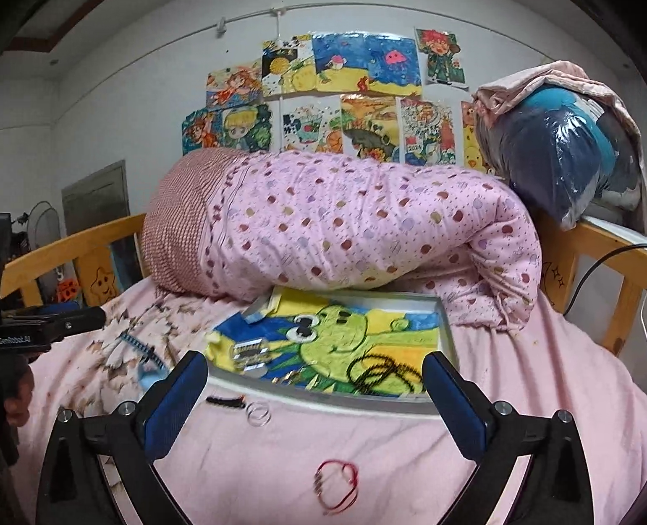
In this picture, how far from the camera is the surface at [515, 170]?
about 41.8 cm
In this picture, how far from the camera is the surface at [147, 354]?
about 27.8 cm
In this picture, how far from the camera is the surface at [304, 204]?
about 50.0 cm
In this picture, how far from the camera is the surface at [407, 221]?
about 40.0 cm
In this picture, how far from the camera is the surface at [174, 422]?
about 6.7 cm
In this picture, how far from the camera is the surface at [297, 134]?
about 107.4 cm
